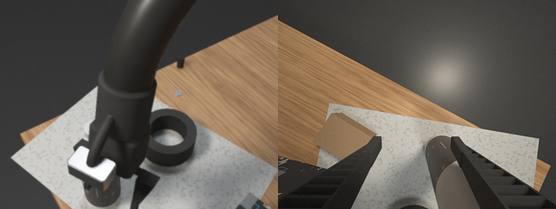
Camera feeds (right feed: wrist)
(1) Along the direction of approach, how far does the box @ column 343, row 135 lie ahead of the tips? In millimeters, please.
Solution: About 82 mm, forward only.
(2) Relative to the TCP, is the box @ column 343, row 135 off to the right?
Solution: No.
